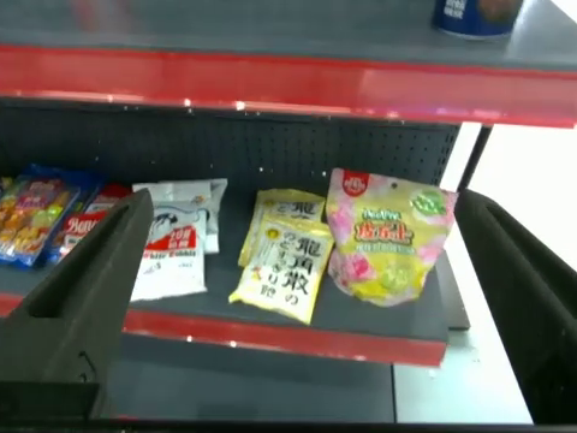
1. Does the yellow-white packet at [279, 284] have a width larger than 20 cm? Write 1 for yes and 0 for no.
0
